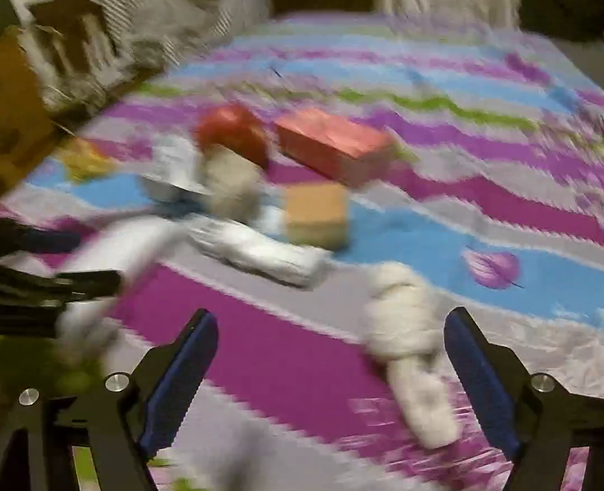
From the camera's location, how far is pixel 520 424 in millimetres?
60

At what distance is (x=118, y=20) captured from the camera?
1.116m

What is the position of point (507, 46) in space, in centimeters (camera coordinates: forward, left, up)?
(60.5, -47.9, 46.7)

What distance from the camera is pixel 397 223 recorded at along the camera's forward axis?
0.248 metres

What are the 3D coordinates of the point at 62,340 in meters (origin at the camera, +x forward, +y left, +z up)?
(0.193, 0.169, -0.069)

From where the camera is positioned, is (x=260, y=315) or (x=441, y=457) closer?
(x=441, y=457)

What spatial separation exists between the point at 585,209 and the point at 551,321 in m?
0.143

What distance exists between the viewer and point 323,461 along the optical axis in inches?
5.38

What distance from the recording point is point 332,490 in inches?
4.93

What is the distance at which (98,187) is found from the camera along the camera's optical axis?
0.350 metres

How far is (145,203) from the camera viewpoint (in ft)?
1.017

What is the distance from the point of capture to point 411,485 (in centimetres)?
12.3

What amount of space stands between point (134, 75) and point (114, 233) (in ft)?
4.039

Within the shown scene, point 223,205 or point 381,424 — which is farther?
point 223,205

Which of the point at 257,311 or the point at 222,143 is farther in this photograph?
the point at 222,143

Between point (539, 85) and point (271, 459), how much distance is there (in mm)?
623

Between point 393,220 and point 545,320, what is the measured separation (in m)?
0.133

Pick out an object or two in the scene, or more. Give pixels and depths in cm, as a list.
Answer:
- crumpled white tissue wad [407,342]: 14.9 cm
